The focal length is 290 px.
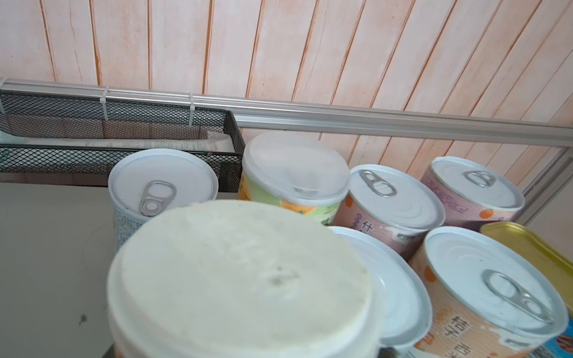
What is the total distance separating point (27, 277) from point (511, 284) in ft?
1.028

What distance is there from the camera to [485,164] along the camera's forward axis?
71.3 centimetres

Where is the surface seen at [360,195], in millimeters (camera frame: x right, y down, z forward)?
(55, 12, 246)

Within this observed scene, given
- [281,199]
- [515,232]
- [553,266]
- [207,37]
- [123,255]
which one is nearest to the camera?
[123,255]

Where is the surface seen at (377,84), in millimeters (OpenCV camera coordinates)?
(138, -141, 510)

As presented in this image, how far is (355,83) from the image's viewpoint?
0.495 metres

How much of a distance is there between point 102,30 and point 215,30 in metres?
0.139

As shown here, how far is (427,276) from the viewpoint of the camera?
202 millimetres

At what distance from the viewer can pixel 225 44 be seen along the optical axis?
0.390m

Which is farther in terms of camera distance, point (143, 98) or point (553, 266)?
point (143, 98)

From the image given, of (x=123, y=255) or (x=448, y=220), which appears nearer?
(x=123, y=255)

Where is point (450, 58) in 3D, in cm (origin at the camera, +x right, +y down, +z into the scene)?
(24.9, -17.8, 52.7)

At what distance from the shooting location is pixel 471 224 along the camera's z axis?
288 mm

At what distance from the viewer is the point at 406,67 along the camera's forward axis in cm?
51.0

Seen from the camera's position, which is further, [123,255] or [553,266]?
[553,266]

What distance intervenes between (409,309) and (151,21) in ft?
1.239

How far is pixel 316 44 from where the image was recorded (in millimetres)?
437

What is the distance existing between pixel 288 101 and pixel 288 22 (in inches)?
4.14

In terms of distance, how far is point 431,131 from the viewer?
55.1cm

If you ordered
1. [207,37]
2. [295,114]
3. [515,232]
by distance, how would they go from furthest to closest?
[295,114]
[207,37]
[515,232]

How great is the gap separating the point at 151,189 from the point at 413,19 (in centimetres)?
44.6

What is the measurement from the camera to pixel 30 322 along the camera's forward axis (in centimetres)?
15.4

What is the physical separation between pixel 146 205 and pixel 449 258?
0.197 meters
